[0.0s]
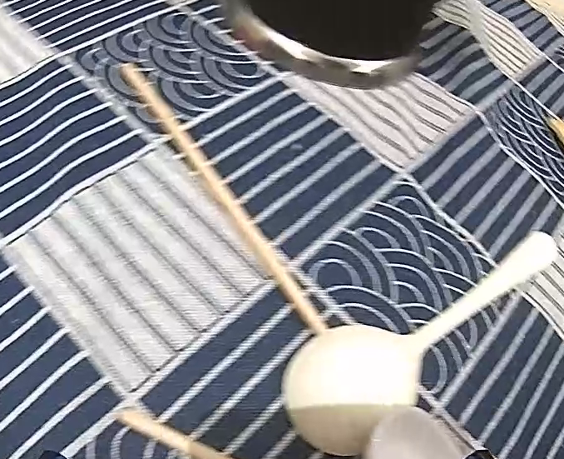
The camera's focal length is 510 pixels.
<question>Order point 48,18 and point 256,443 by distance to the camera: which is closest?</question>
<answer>It looks like point 256,443 is nearer.</answer>
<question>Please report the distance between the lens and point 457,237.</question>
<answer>I'd say 25.4 centimetres.</answer>
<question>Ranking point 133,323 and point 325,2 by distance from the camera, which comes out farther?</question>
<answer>Point 325,2, it's more distant.</answer>
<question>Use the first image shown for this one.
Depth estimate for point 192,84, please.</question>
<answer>The depth is 25.2 centimetres.</answer>
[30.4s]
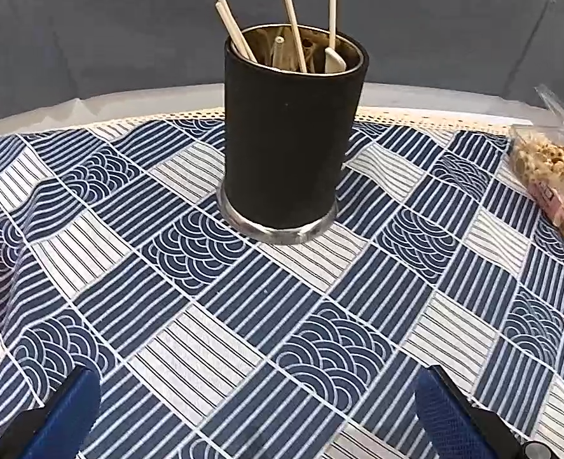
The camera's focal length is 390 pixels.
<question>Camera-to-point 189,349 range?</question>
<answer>That's 30.0 centimetres.</answer>
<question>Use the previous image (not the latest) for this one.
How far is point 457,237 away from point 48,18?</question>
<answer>Estimated: 25.4 centimetres.</answer>
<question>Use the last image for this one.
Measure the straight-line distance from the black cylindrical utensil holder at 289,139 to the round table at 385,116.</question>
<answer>Roughly 25.2 centimetres in a straight line.</answer>
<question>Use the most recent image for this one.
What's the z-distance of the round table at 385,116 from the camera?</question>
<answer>About 47.0 centimetres.</answer>
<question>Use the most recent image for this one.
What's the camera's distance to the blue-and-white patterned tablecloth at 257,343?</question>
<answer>I'd estimate 31.0 centimetres.</answer>
